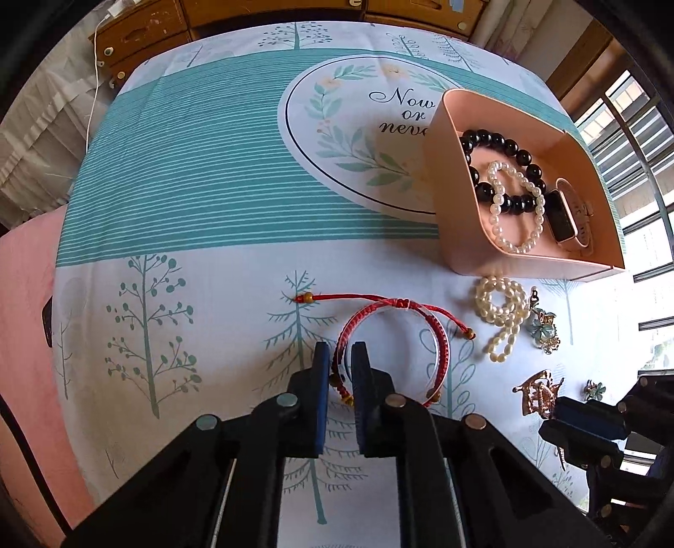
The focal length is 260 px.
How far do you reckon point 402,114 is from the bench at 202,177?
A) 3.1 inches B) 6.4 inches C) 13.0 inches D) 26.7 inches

B) 6.4 inches

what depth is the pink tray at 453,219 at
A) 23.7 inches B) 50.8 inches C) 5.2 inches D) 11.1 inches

C) 5.2 inches

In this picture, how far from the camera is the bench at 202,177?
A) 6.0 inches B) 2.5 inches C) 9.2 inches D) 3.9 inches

A) 6.0 inches

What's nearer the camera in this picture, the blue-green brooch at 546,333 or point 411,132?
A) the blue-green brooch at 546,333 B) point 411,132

A) the blue-green brooch at 546,333

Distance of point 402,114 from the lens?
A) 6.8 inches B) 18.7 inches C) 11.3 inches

A) 6.8 inches

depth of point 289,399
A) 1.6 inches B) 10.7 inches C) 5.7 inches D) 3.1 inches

D) 3.1 inches

